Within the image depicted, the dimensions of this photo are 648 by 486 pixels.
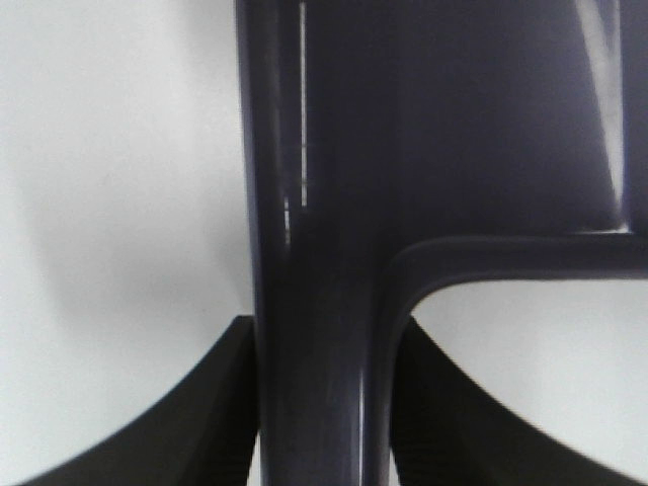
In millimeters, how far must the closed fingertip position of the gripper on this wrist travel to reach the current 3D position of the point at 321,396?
19

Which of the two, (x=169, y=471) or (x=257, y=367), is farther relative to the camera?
(x=257, y=367)

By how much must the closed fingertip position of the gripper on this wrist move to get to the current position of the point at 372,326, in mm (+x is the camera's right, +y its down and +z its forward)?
(13, -4, 11)

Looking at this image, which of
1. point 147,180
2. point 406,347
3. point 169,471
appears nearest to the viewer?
point 169,471

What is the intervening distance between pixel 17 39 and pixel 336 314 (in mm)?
107

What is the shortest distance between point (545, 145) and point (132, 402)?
0.475ft

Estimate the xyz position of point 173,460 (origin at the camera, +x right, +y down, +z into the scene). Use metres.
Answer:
(-0.019, 0.030, 0.064)

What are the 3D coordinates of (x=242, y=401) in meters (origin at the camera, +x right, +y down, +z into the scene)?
(-0.015, 0.034, 0.095)

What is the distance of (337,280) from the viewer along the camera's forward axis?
129 mm

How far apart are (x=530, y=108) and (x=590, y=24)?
22 millimetres

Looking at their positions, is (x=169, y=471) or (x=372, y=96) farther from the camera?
(x=372, y=96)

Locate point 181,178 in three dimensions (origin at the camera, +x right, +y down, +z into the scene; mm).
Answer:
(-39, -12, 138)

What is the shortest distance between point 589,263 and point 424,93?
0.064 metres

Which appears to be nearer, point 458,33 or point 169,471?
point 169,471

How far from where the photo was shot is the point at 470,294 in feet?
0.484

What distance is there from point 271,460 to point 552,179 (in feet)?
0.338

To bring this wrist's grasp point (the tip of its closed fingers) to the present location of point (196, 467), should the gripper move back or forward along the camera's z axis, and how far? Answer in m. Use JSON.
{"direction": "back", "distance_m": 0.058}

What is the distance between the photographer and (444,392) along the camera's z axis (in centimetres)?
8.4

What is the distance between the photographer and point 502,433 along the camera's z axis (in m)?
0.072

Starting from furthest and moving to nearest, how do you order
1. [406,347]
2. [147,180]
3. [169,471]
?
[147,180] > [406,347] > [169,471]

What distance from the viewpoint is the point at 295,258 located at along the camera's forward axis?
12.9 cm

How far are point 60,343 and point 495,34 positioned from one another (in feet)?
0.496

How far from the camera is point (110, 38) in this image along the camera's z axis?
0.126 metres

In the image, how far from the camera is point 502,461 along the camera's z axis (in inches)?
2.55

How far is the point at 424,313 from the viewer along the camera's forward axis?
0.151 m

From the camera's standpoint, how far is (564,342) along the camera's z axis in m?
0.154

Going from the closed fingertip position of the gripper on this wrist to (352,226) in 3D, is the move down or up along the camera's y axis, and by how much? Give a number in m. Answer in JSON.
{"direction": "up", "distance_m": 0.030}
